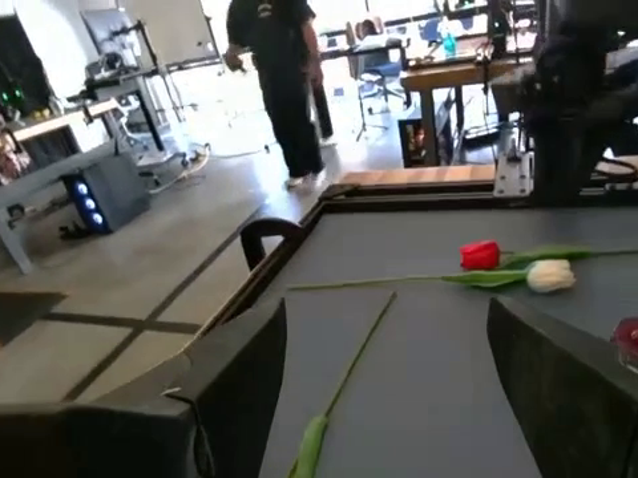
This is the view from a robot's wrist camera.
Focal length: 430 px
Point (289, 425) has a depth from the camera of 0.37 m.
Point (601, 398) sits 0.06 m from the camera.
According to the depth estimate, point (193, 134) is 4.81 m from the camera.
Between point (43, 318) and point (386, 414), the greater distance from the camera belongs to point (43, 318).
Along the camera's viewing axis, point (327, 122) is 4.08 m out.
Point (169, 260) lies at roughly 2.66 m from the camera.
